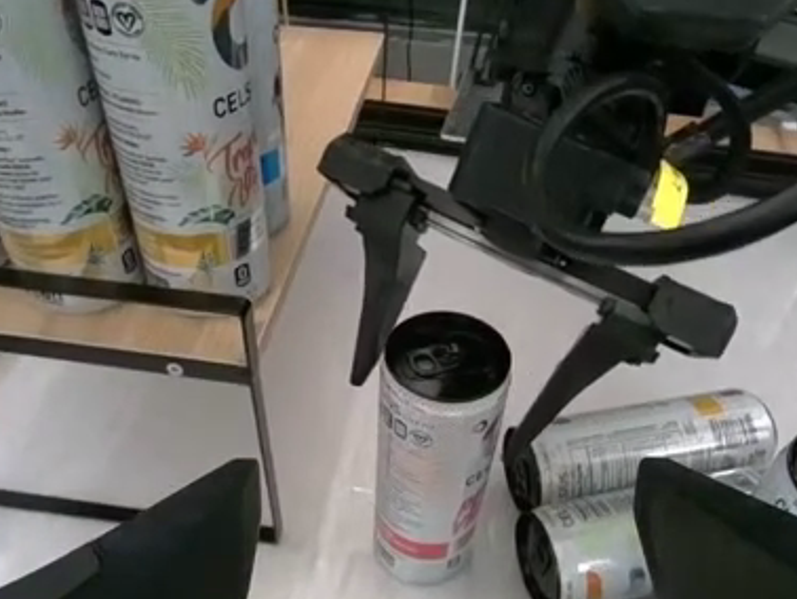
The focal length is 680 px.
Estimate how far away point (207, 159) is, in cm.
26.1
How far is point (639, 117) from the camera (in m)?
0.238
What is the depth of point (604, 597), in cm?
34.8
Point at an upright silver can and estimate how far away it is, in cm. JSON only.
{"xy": [435, 456], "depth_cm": 29.8}
